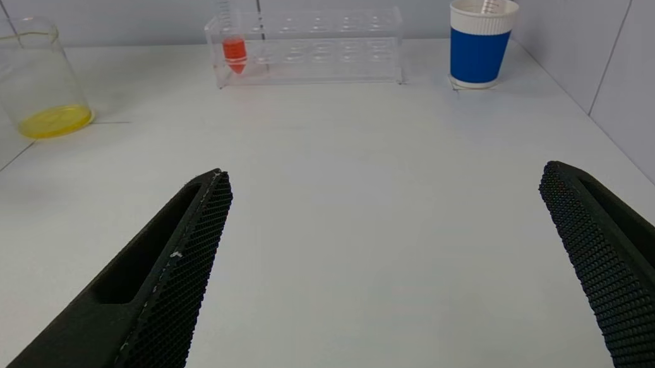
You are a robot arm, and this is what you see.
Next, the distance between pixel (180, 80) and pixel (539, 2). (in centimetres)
49.7 centimetres
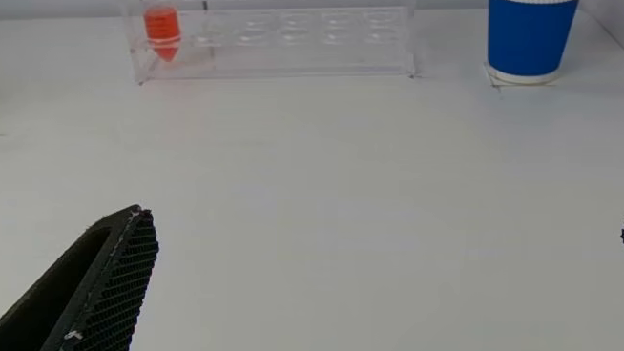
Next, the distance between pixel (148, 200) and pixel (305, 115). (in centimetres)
14.3 centimetres
